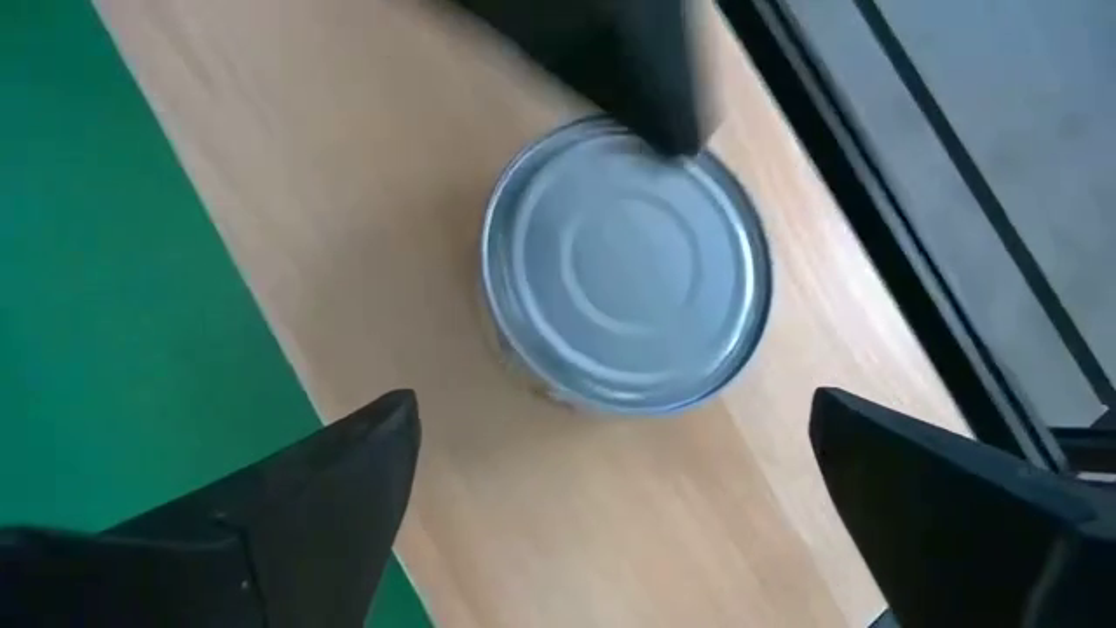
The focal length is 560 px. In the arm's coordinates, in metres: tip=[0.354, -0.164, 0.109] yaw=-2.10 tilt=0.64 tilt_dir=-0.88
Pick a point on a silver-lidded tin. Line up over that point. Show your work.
Silver-lidded tin: at (630, 286)
Spot straight below the gripper: (541, 426)
Gap right in the picture ≈ 0.008 m
Gap up in the picture ≈ 0.029 m
Picture right, in the arm's axes = (cos(yaw), sin(yaw)) = (cos(-2.10), sin(-2.10)) = (-0.505, -0.863)
Picture up, in the arm's axes = (-sin(yaw), cos(yaw)) = (0.863, -0.505)
Move = gap right · picture right + gap up · picture up = 0.008 · (-0.505, -0.863) + 0.029 · (0.863, -0.505) = (0.021, -0.022) m
Target = tip + move = (0.354, -0.164) + (0.021, -0.022) = (0.375, -0.186) m
Distance to move = √(0.021² + (-0.022)²) = 0.030 m
Lined up before the move (within 0.02 m)? 0.030 ≥ 0.02, so no
